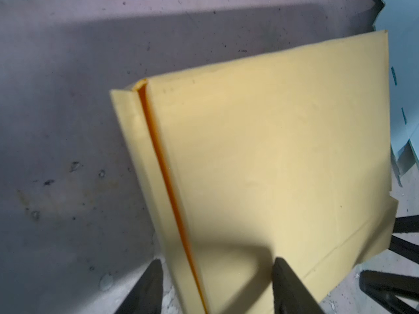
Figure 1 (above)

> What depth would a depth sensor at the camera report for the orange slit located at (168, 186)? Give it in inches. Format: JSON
{"result_in": 2.9}
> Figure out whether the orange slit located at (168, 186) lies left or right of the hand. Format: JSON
{"result": "left"}
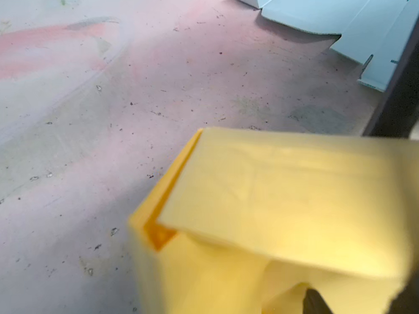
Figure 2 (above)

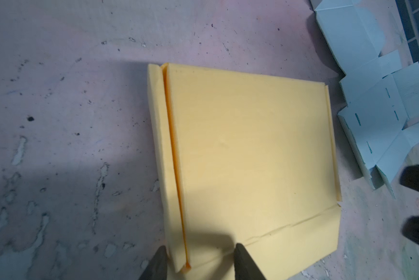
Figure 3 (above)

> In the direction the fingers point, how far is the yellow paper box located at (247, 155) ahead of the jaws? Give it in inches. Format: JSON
{"result_in": 1.4}
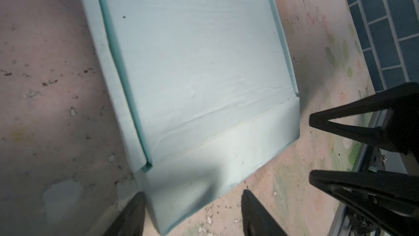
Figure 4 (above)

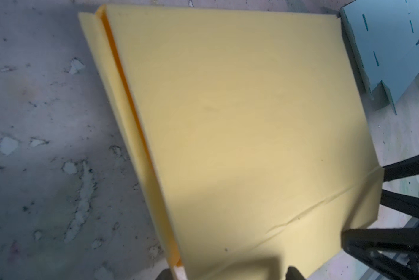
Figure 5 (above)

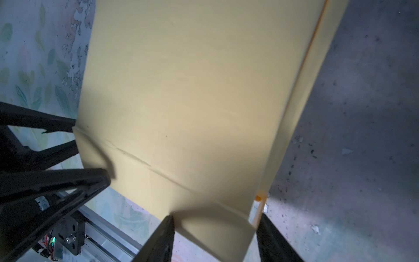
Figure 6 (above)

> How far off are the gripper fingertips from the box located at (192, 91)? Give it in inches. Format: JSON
{"result_in": 3.0}
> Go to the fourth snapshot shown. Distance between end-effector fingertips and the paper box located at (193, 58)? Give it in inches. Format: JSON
{"result_in": 3.1}
